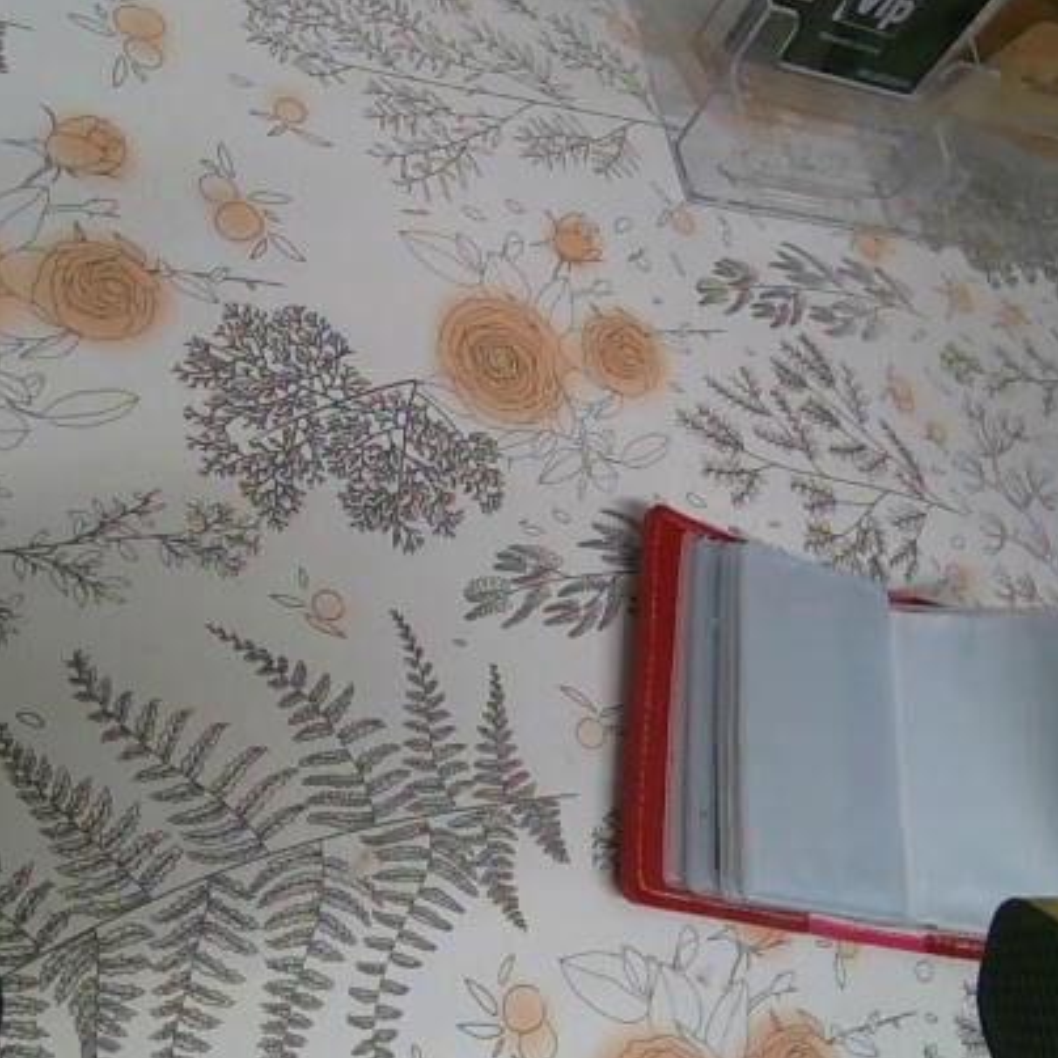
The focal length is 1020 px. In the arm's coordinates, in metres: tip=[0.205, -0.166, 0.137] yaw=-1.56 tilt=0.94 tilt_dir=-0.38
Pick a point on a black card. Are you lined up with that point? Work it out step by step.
Black card: at (891, 6)
Where the gripper would land if it went straight down: (188, 976)
Gap right in the picture ≈ 0.186 m
Gap up in the picture ≈ 0.296 m
Picture right, in the arm's axes = (cos(yaw), sin(yaw)) = (cos(-1.56), sin(-1.56)) = (0.011, -1.000)
Picture up, in the arm's axes = (-sin(yaw), cos(yaw)) = (1.000, 0.011)
Move = gap right · picture right + gap up · picture up = 0.186 · (0.011, -1.000) + 0.296 · (1.000, 0.011) = (0.298, -0.183) m
Goal = tip + move = (0.205, -0.166) + (0.298, -0.183) = (0.503, -0.349) m
Length of the move = √(0.298² + (-0.183)²) = 0.350 m
Lined up (within 0.02 m)? 0.350 ≥ 0.02, so no
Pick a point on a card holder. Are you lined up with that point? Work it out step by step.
Card holder: at (902, 760)
Where the gripper would land if it went straight down: (188, 976)
Gap right in the picture ≈ 0.189 m
Gap up in the picture ≈ 0.056 m
Picture right, in the arm's axes = (cos(yaw), sin(yaw)) = (cos(-1.56), sin(-1.56)) = (0.011, -1.000)
Picture up, in the arm's axes = (-sin(yaw), cos(yaw)) = (1.000, 0.011)
Move = gap right · picture right + gap up · picture up = 0.189 · (0.011, -1.000) + 0.056 · (1.000, 0.011) = (0.058, -0.188) m
Goal = tip + move = (0.205, -0.166) + (0.058, -0.188) = (0.263, -0.354) m
Length of the move = √(0.058² + (-0.188)²) = 0.197 m
Lined up (within 0.02 m)? 0.197 ≥ 0.02, so no
